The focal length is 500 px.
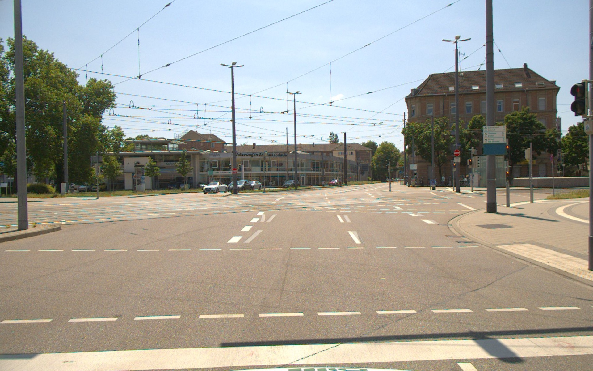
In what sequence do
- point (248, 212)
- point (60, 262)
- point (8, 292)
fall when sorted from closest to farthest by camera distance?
1. point (8, 292)
2. point (60, 262)
3. point (248, 212)

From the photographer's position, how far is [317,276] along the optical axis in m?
8.24

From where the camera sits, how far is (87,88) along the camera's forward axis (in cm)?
7959

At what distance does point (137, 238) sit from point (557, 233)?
11.5 meters

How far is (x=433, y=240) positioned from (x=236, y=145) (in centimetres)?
4422

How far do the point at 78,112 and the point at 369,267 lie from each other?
2663 inches

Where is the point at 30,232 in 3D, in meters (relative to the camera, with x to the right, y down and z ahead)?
(-7.40, 1.31, 13.61)

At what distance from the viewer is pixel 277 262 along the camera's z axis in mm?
9722

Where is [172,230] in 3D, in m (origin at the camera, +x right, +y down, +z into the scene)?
(-4.06, 1.45, 15.73)

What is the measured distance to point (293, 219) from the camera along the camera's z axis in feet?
64.5

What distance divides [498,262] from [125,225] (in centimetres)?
1249

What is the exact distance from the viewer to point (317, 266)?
30.2 ft

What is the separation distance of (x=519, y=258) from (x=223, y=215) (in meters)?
13.5

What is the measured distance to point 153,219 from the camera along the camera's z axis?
64.0 feet

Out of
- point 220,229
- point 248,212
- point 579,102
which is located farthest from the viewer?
point 248,212

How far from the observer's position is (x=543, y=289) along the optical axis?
729cm

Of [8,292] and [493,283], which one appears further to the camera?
[493,283]

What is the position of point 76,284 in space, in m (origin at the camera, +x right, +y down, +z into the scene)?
(-3.41, 1.46, 7.54)

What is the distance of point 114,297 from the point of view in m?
6.62

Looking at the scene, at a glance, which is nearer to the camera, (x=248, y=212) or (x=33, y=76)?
(x=248, y=212)

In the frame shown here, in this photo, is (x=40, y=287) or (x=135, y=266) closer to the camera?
(x=40, y=287)

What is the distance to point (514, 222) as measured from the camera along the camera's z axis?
683 inches

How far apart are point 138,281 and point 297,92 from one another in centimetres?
7028
